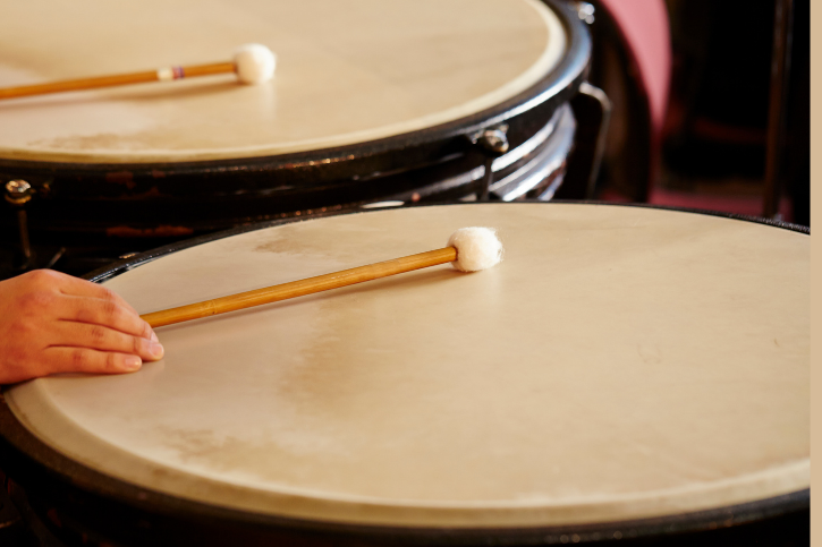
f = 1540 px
Operator: Find the depth of the mallet at pixel column 457, row 254. Answer in cm. Use a full sentence.
Robot: The camera is separated from the mallet at pixel column 457, row 254 by 121.1 cm.
Operator: How far does the drum rim at pixel column 195, row 509 lie from the point of view of this shot in cm? Use a full sentence.
Robot: The depth of the drum rim at pixel column 195, row 509 is 95.0 cm.
Operator: What distance is there between the drum rim at pixel column 195, row 509 and the mallet at pixel column 457, row 254 in cm? Use a full sentence.
Robot: The vector from the drum rim at pixel column 195, row 509 to the mallet at pixel column 457, row 254 has a length of 35.9 cm.
